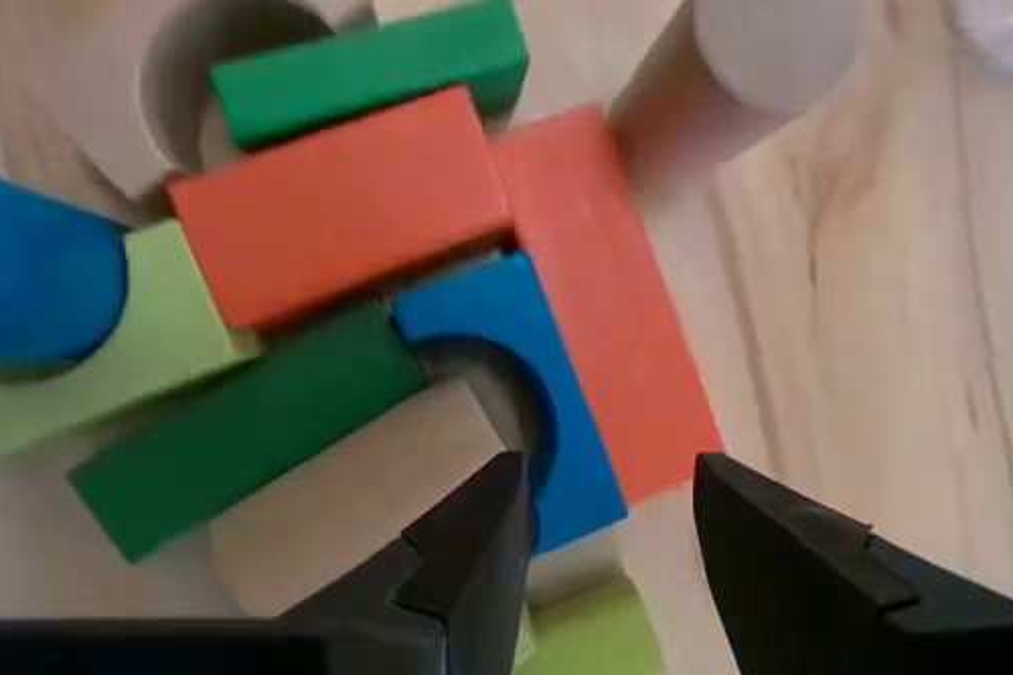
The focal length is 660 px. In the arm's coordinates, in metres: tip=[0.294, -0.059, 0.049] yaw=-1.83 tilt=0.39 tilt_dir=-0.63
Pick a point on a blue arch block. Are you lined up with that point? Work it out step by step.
Blue arch block: pixel (578, 442)
Spot straight below the gripper: (584, 457)
Offset right in the picture ≈ -0.002 m
Offset up in the picture ≈ 0.003 m
Picture right, in the arm's axes = (cos(yaw), sin(yaw)) = (cos(-1.83), sin(-1.83)) = (-0.256, -0.967)
Picture up, in the arm's axes = (-sin(yaw), cos(yaw)) = (0.967, -0.256)
Move = offset right · picture right + offset up · picture up = -0.002 · (-0.256, -0.967) + 0.003 · (0.967, -0.256) = (0.003, 0.001) m
Target = tip + move = (0.294, -0.059) + (0.003, 0.001) = (0.297, -0.058) m
Distance to move = √(0.003² + 0.001²) = 0.003 m
Lined up (within 0.02 m)? 0.003 < 0.02, so yes
